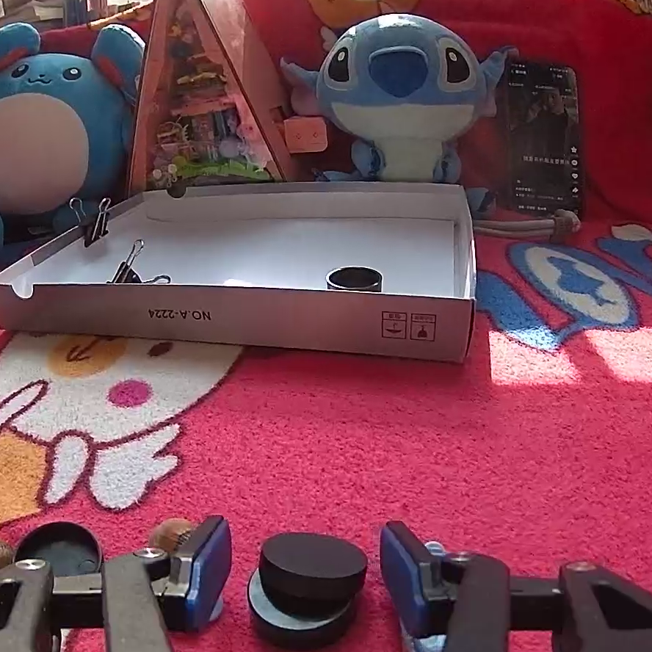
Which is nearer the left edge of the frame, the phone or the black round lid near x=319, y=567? The black round lid.
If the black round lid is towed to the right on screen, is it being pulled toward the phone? Yes.
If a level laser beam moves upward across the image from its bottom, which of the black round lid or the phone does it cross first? The black round lid.
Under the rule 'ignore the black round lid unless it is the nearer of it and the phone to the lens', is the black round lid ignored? No.
